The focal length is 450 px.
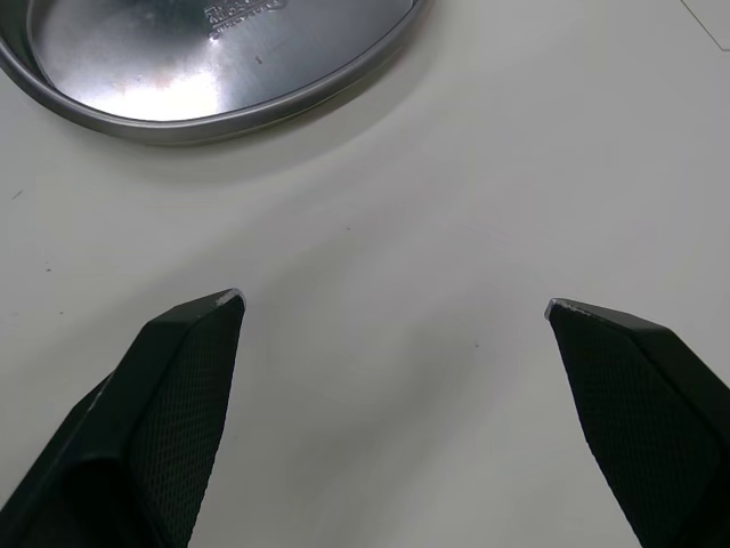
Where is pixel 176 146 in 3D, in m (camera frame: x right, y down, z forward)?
(-0.074, -0.051, 0.174)

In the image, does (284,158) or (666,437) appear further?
(284,158)

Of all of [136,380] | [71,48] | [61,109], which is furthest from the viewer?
[71,48]

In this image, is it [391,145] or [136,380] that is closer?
[136,380]

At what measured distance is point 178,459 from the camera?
6.5 centimetres

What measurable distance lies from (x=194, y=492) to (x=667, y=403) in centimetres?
7.3

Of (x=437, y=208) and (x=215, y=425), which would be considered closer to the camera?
(x=215, y=425)

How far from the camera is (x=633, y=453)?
0.234 ft

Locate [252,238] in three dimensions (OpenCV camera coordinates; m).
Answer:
(-0.043, -0.015, 0.170)

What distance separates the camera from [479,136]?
0.631 ft

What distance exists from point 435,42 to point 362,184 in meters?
0.076

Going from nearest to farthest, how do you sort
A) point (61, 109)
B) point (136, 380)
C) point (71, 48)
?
1. point (136, 380)
2. point (61, 109)
3. point (71, 48)

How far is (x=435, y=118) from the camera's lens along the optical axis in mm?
191

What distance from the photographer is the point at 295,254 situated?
0.559 feet

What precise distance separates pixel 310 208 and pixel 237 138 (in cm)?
4.1

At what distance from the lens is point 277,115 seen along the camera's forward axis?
16.8 cm

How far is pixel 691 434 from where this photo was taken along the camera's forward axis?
0.060 m

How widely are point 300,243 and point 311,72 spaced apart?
76mm

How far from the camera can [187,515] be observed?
68 mm

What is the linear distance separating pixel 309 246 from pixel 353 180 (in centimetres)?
3.3

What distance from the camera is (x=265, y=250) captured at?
0.555 feet

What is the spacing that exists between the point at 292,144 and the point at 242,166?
0.022 metres

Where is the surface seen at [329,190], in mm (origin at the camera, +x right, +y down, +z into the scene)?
(-15, -34, 179)
